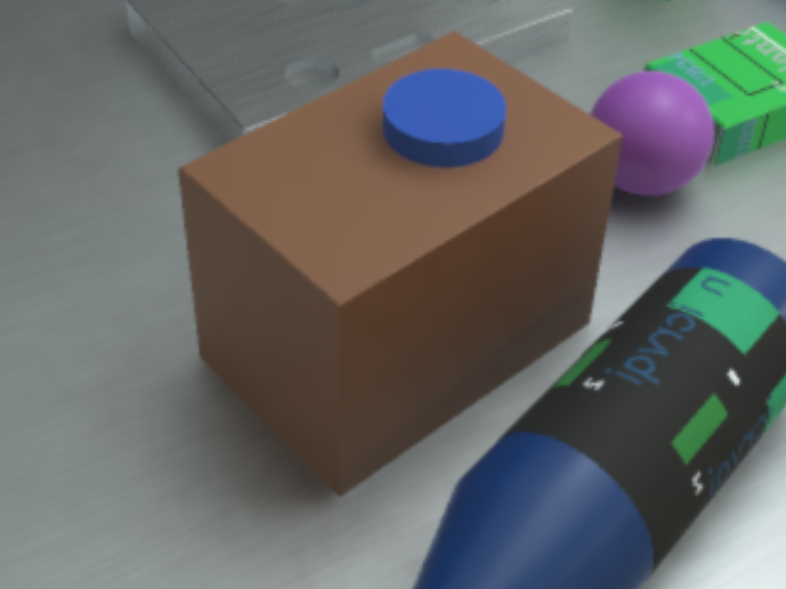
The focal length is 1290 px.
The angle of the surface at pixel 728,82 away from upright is 90 deg.
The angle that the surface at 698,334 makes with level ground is 6 deg.
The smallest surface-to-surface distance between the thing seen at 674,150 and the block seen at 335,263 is 42 millimeters.
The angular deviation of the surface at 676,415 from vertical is 63 deg.
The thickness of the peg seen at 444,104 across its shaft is 31 millimeters.
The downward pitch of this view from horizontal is 45 deg.
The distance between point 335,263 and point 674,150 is 146 millimeters.
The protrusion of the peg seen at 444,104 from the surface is 8 millimeters.
